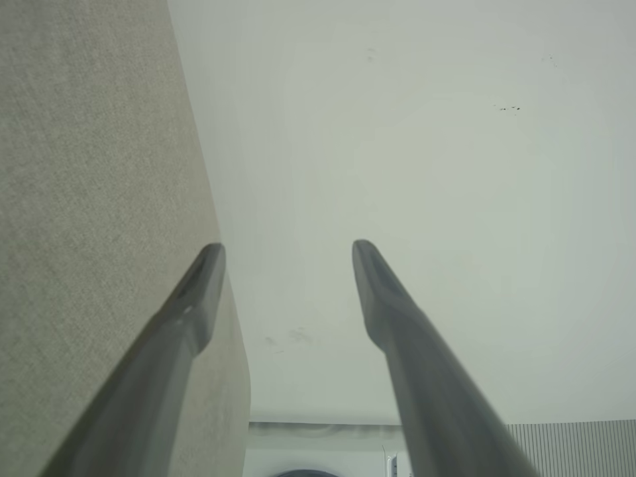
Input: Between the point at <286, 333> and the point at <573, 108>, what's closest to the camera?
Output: point at <573, 108>
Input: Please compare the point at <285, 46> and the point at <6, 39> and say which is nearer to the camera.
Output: point at <6, 39>
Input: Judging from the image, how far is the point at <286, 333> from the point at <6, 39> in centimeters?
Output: 88.6
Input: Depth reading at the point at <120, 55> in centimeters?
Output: 21.3
